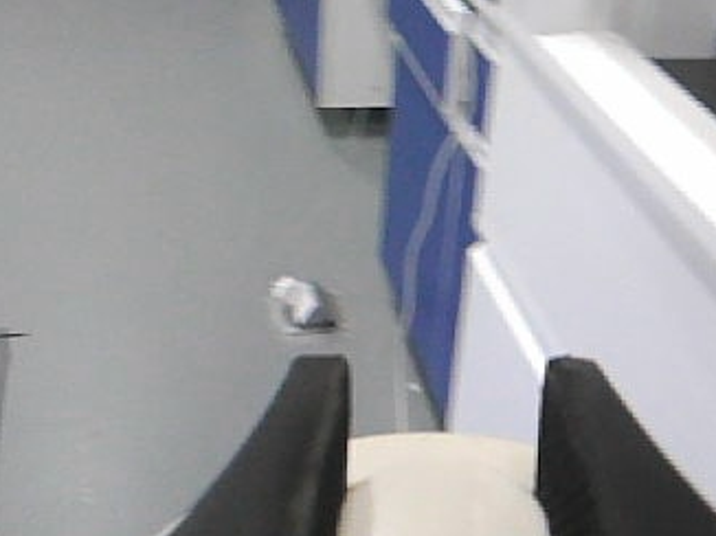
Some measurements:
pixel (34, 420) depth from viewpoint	5.5 feet
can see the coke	false
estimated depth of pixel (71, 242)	7.0 feet
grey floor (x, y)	(73, 229)
